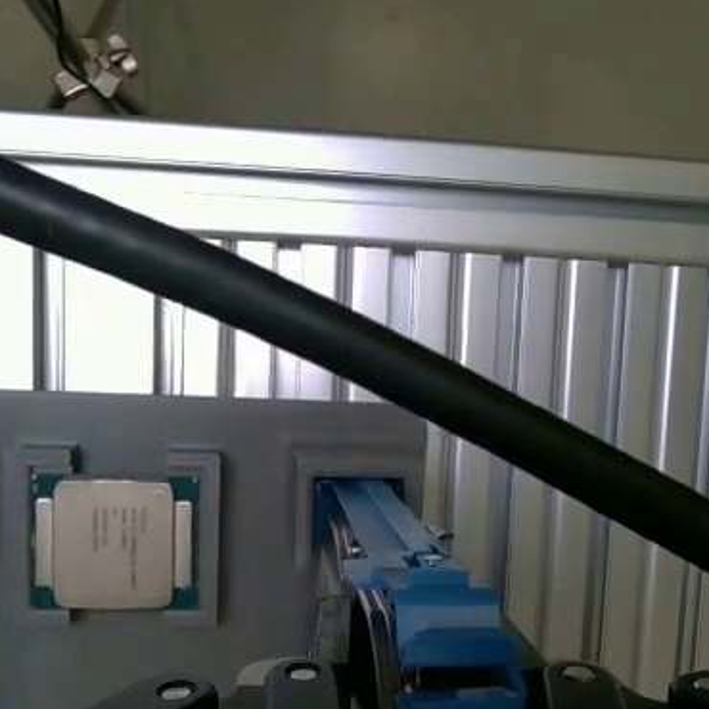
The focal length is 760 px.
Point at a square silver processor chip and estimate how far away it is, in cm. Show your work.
Location: (112, 526)
Edges: (113, 480), (113, 608)
Size in the image = 608 - 480 = 128 px
True size: about 4.3 cm
Depth = focal length * true size / size in the image = 760 * 4.3 / 128 = 25.5 cm
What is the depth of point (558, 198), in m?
0.275
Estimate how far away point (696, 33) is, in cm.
115.2
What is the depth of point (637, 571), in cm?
29.2
